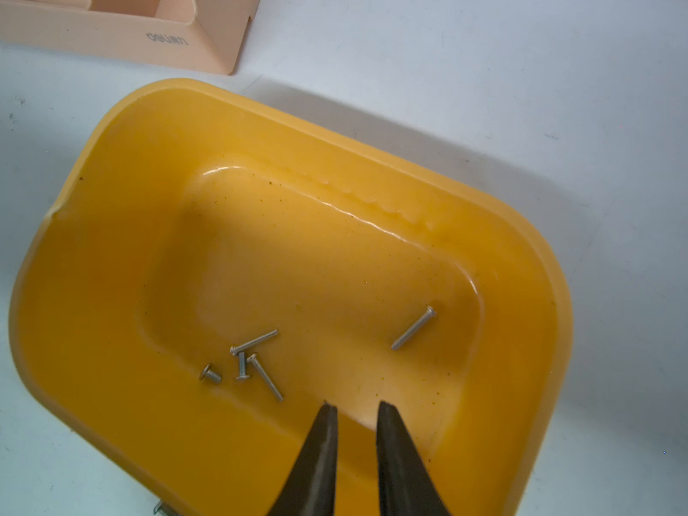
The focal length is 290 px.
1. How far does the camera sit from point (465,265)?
17.5 centimeters
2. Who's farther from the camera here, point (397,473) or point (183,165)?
point (183,165)
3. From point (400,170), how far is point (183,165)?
16.1 centimeters
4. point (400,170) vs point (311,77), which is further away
point (311,77)
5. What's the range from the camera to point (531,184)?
18.0 centimeters
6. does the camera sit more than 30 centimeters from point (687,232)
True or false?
false
